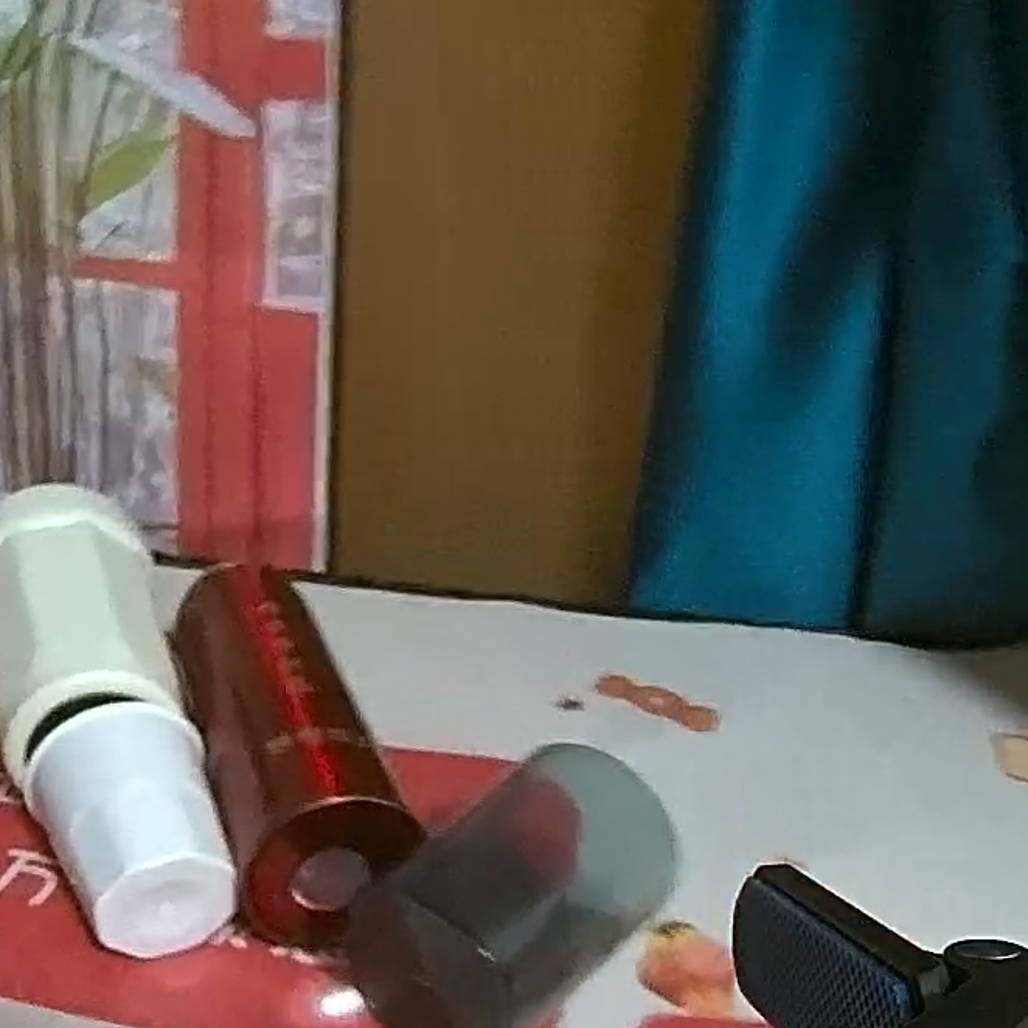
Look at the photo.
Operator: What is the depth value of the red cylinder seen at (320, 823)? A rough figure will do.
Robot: 36 cm
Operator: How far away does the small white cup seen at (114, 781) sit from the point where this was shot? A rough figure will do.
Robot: 37 cm
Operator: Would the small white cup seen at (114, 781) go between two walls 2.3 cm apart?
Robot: no
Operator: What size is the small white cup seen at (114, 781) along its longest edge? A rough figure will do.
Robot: 9 cm
